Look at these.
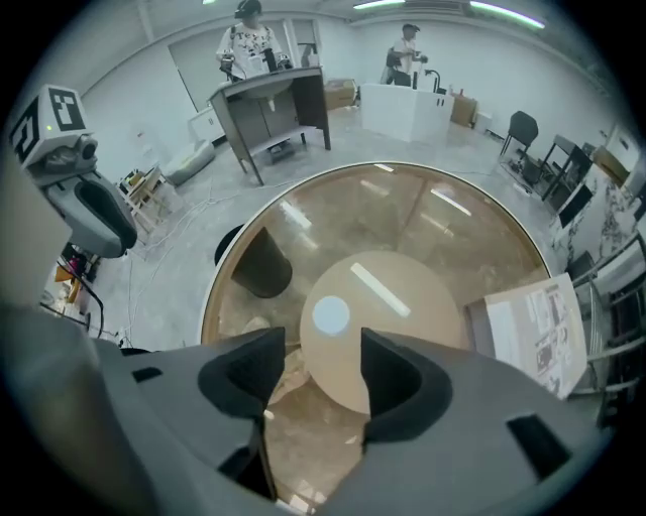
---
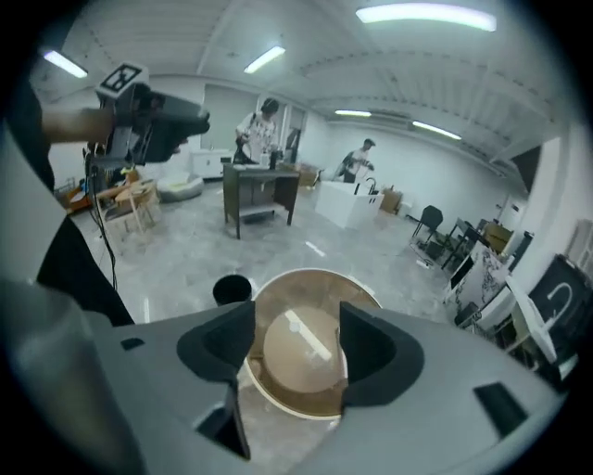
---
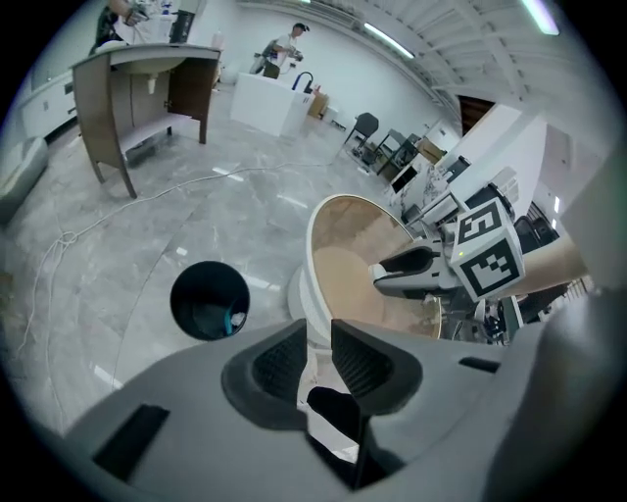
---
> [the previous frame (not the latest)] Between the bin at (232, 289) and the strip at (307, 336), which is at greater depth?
bin
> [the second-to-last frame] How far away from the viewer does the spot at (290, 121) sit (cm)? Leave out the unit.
379.6
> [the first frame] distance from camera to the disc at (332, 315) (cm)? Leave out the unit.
37.6
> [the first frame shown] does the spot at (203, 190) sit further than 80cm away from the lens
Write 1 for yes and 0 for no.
1
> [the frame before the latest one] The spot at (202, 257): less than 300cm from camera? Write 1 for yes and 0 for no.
1
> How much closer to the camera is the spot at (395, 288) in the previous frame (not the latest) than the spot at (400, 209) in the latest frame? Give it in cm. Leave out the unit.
69.6
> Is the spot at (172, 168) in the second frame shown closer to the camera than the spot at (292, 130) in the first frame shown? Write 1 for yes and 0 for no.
0
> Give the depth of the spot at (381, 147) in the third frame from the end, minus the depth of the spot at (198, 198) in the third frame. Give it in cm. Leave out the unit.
53.1
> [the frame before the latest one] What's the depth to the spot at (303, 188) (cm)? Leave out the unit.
376.8
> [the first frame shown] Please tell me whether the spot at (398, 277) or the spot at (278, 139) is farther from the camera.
spot at (278, 139)
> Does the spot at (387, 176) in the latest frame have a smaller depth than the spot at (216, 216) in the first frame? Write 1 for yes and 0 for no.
0
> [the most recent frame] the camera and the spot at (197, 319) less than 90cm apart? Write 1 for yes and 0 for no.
1
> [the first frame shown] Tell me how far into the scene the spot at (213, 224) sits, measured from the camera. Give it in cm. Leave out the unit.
94.2
